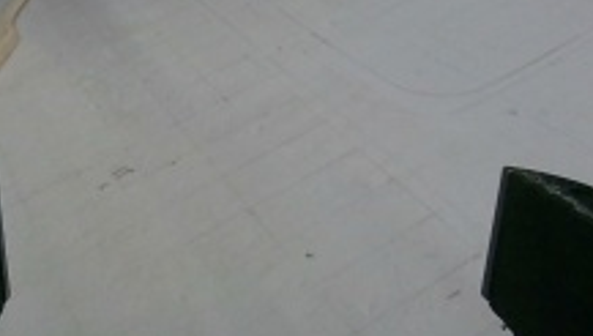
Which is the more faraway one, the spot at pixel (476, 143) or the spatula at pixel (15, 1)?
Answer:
The spatula at pixel (15, 1).
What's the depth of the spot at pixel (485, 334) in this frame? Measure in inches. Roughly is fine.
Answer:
7 inches.
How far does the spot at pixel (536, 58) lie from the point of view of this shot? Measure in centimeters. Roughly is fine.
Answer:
26 centimeters.
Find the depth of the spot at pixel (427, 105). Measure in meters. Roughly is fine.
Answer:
0.25 meters.
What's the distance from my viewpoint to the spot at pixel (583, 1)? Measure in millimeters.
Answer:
284 millimeters.
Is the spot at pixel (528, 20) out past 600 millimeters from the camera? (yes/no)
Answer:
No.
